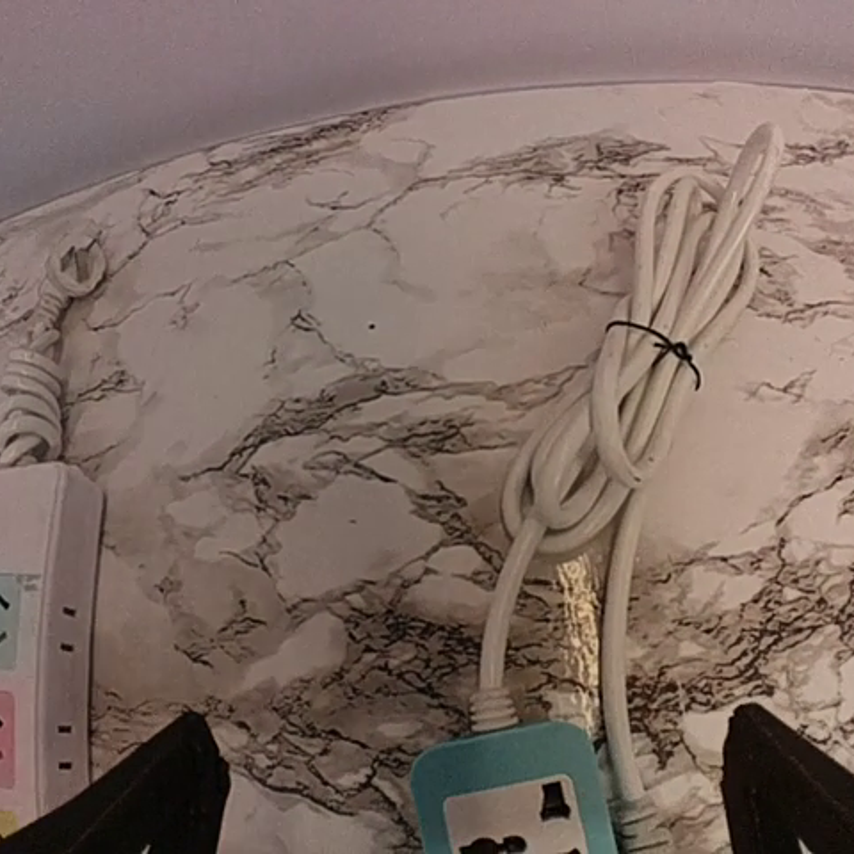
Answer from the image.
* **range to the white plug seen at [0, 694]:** 151 millimetres.
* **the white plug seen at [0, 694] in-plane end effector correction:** 159 millimetres to the left, 55 millimetres down.
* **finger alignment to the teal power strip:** 12 millimetres to the right, 51 millimetres down.
